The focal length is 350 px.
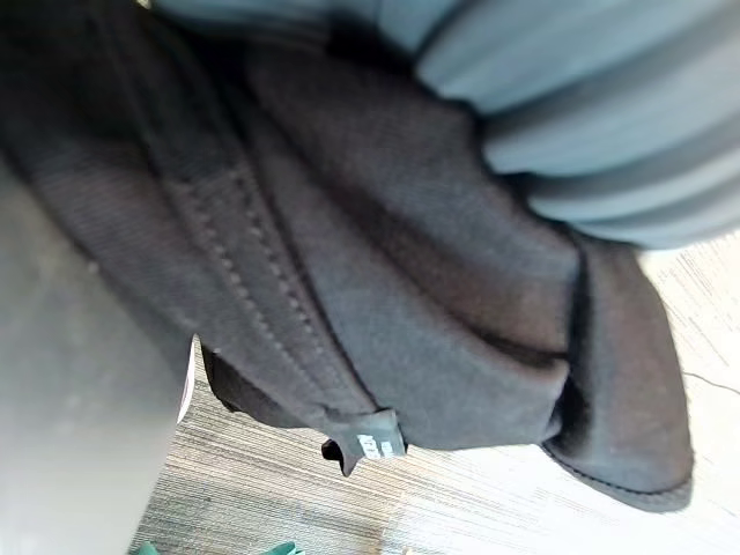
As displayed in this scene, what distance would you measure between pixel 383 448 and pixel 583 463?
0.194ft

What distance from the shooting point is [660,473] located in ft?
0.338

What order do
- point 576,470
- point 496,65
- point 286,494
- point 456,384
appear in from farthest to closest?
point 286,494
point 576,470
point 456,384
point 496,65

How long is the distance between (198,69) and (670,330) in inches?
4.75

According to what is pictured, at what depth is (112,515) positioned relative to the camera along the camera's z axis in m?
0.112

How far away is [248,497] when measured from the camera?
2.363ft

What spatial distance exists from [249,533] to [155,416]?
81.8 cm

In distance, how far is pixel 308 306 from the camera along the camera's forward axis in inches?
2.94

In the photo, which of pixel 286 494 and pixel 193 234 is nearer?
pixel 193 234

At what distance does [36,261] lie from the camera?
0.221ft

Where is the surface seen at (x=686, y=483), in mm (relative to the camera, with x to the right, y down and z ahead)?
(95, 61, 108)

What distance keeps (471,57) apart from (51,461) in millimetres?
138

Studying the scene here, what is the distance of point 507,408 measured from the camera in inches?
3.37

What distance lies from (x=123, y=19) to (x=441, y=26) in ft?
0.240

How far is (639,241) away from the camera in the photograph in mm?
77

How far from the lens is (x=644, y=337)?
0.084m

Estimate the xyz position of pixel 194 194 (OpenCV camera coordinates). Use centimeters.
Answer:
(-3.7, -1.9, 7.0)

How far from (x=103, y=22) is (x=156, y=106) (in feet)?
0.115

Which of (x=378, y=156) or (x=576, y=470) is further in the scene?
(x=576, y=470)

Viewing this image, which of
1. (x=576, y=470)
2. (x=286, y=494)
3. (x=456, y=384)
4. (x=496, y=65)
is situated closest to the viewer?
(x=496, y=65)

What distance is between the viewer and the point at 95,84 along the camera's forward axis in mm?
79

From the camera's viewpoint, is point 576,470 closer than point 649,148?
No

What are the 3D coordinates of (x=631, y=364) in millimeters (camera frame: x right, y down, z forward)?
(62, 19, 86)
